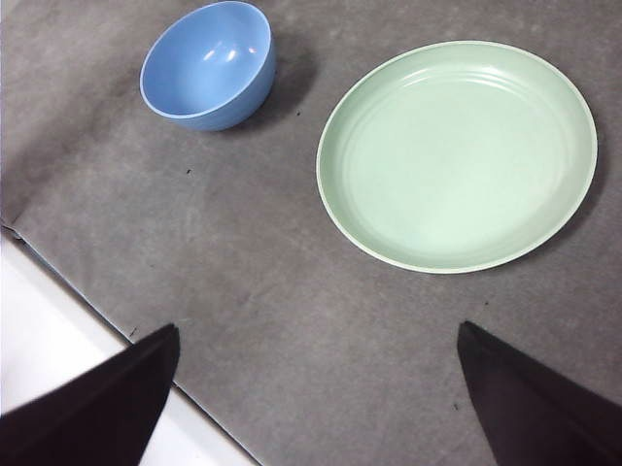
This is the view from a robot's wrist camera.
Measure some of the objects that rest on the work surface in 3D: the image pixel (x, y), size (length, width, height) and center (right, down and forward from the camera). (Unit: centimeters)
light green plate: [453, 156], [19.2, 19.2, 2.4], [10.4, -6.0, 33.9] cm

